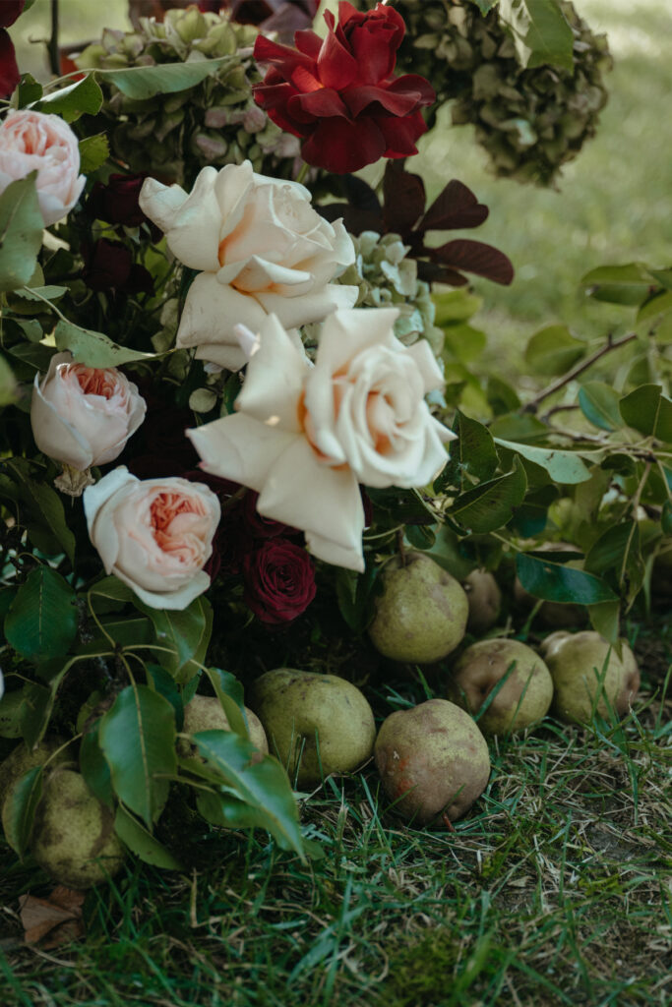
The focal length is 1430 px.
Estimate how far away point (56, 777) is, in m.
0.699
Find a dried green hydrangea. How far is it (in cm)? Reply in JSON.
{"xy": [194, 109], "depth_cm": 86.9}
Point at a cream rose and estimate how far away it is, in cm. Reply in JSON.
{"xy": [331, 427], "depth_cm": 62.2}
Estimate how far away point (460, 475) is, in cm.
79.4
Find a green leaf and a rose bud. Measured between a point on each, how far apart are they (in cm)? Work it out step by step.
Green leaf: pixel (140, 749), depth: about 66.0 cm
Rose bud: pixel (153, 535), depth: about 67.9 cm
Gap across the image: about 9.9 cm
Depth gap = 67.9 - 66.0 = 1.9 cm
Straight-line distance = sqrt(gap across the image^2 + depth gap^2) = sqrt(9.9^2 + 1.9^2) = 10.1 cm
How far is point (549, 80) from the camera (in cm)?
95.5
